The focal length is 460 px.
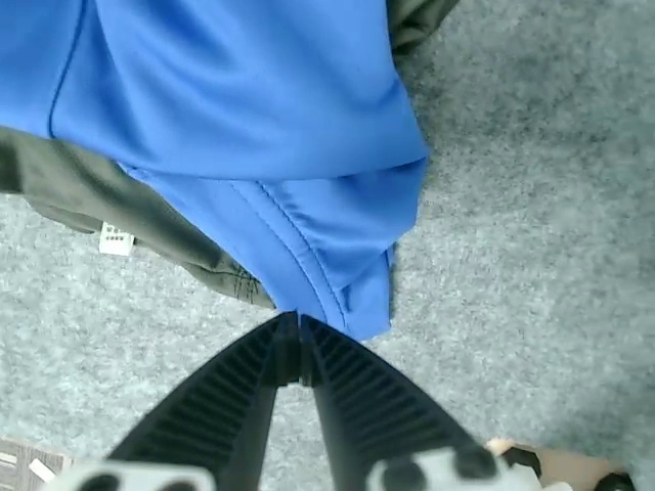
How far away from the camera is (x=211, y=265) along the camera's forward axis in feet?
0.692

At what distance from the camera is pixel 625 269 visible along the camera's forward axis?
212 millimetres

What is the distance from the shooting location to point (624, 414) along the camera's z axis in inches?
9.14

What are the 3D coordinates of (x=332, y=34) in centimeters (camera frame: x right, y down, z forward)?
(0.2, -6.2, 13.5)

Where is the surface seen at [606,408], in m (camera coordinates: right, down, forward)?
(0.140, 0.081, 0.232)

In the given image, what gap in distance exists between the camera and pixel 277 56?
0.128m

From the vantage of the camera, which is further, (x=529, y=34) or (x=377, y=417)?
(x=529, y=34)

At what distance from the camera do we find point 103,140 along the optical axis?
145 millimetres

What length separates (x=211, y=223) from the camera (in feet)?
0.557

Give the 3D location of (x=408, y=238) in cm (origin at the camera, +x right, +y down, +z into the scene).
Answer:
(3.9, -0.4, 21.6)

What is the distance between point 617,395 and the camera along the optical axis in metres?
0.230

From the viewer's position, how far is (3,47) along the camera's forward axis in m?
0.145

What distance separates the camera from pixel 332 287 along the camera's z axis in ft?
0.640

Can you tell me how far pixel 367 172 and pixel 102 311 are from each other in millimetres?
163

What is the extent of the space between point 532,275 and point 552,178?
45mm

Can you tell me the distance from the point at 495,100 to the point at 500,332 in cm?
10.8

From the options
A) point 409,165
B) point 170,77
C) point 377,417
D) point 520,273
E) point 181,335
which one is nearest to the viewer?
point 377,417

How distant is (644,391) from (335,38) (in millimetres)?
224

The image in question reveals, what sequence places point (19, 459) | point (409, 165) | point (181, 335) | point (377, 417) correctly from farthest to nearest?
point (19, 459) → point (181, 335) → point (409, 165) → point (377, 417)

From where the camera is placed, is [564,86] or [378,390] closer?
[378,390]

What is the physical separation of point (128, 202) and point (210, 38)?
0.083 metres

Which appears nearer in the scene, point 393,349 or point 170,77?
point 170,77

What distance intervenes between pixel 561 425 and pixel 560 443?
0.011 meters
